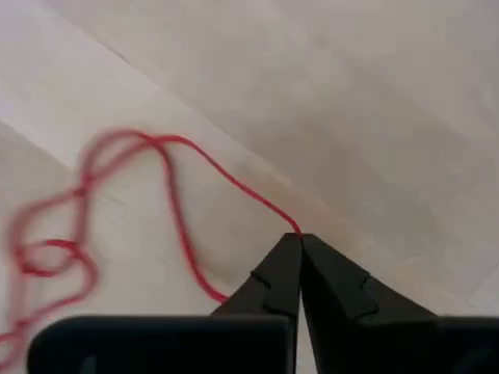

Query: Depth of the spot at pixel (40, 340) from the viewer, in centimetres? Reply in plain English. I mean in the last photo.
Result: Roughly 3.6 cm from the viewpoint.
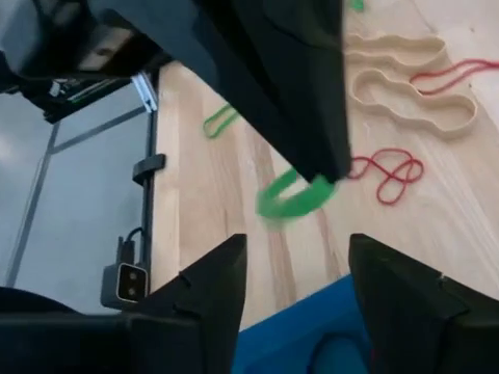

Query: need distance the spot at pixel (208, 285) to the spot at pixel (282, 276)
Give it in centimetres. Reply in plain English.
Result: Estimated: 29.1 cm.
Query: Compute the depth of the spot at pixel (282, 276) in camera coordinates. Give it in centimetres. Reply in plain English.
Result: Close to 34.8 cm.
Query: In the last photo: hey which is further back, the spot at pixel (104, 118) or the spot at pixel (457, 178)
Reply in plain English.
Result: Probably the spot at pixel (104, 118).
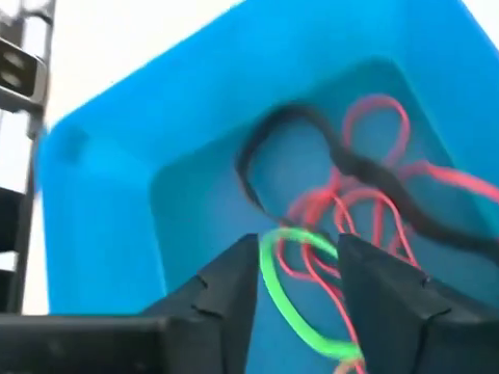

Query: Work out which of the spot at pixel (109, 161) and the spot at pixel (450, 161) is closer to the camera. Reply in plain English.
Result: The spot at pixel (450, 161), it seems.
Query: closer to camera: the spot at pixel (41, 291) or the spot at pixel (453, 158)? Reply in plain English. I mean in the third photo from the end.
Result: The spot at pixel (453, 158) is the nearer one.
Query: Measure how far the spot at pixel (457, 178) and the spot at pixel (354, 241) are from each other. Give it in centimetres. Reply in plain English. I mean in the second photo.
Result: About 27.4 cm apart.
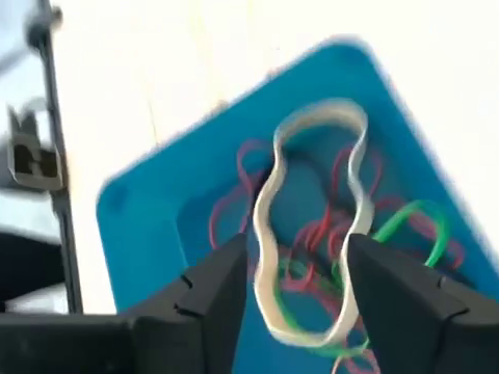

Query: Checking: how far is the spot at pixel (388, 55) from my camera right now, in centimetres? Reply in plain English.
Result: That's 21.7 cm.
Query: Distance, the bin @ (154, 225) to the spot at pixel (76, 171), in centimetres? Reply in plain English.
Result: My estimate is 13.7 cm.
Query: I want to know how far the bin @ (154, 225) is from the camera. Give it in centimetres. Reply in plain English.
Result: Maybe 24.8 cm.
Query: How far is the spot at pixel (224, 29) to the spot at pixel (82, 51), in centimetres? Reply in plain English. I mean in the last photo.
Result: I get 17.6 cm.
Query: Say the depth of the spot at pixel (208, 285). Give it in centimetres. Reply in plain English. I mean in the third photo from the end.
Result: It's about 6.9 cm away.
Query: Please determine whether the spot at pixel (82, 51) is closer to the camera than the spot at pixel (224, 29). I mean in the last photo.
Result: No.
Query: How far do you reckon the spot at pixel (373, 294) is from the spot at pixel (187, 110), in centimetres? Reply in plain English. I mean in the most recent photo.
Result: Around 23.6 cm.
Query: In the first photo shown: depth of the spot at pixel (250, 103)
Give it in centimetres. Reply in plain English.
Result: Its depth is about 12.4 cm.
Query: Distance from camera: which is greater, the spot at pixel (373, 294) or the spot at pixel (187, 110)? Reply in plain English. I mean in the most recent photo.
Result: The spot at pixel (187, 110), I'd say.
